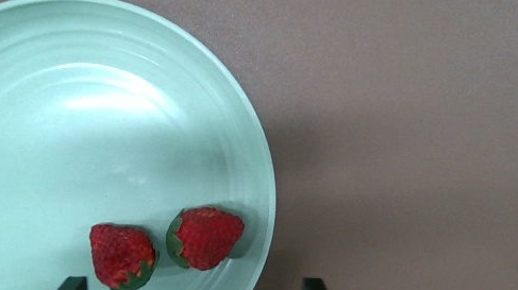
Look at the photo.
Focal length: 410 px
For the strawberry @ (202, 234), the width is 3.2 centimeters.
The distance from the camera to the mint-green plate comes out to 21.1 centimeters.
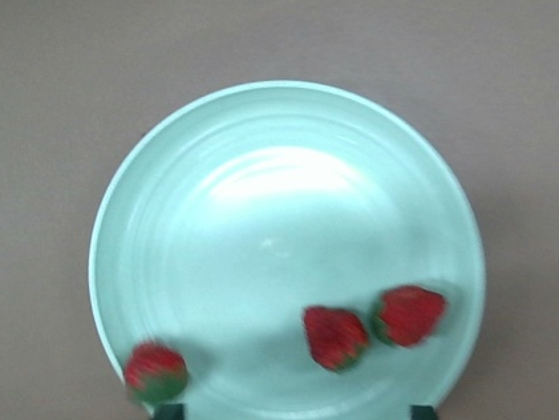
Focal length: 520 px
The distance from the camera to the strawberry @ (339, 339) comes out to 25.9 centimeters.
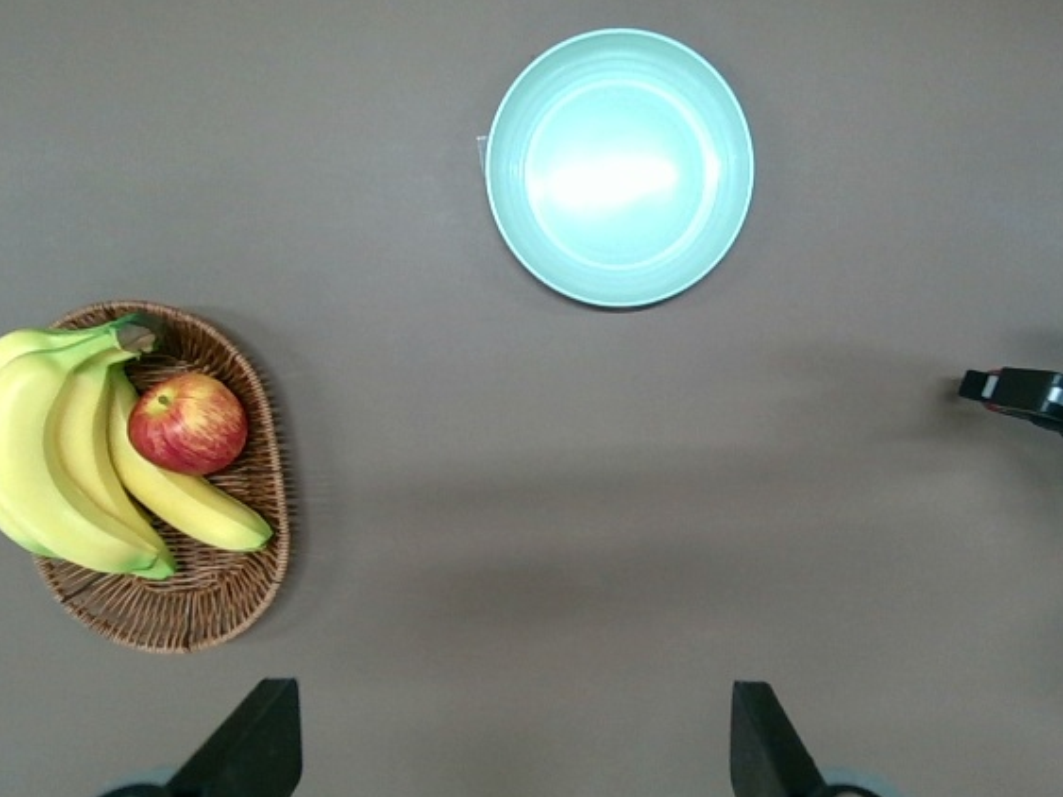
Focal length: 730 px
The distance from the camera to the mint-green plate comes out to 55.0 centimeters.
